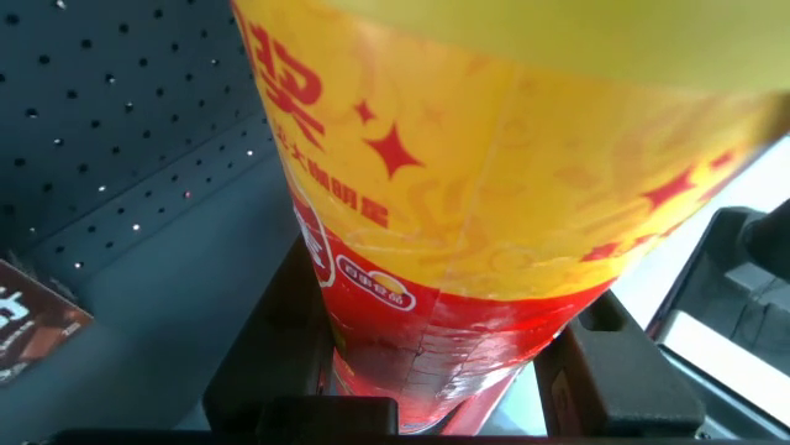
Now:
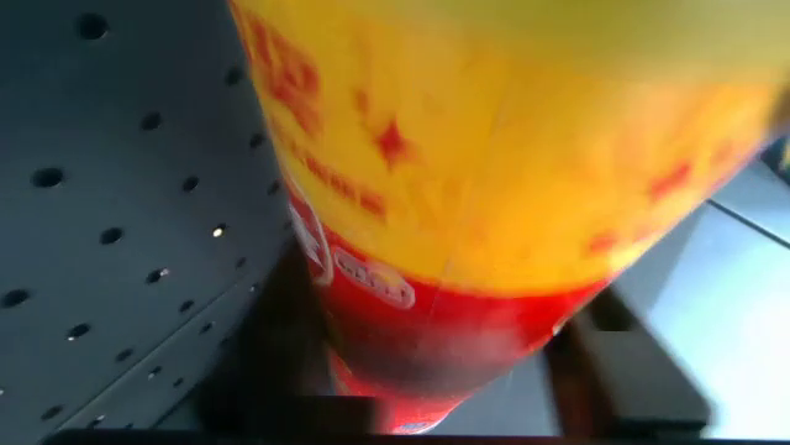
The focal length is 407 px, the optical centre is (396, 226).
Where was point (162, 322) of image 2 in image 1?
[229, 129]
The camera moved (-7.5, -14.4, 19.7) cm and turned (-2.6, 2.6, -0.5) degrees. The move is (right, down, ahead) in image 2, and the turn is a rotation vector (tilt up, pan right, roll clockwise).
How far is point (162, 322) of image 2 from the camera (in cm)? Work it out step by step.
Match in image 1: (229, 129)
Lens distortion: small
Without the rotation = (229, 129) rotated by (2.6, -2.6, 0.5) degrees = (206, 105)
Disparity in y = 105 − 322 = -217 px
Pixels from centre = 105 − 226 = -121 px
Depth = (focal length × move down − pixels from centre × move ahead) ÷ disparity = (407 × (-14.4) − (-121) × 19.7) ÷ (-217) = (-5860.8 − (-2383.7)) ÷ (-217) = -3477.1 ÷ (-217) = 16.0 cm
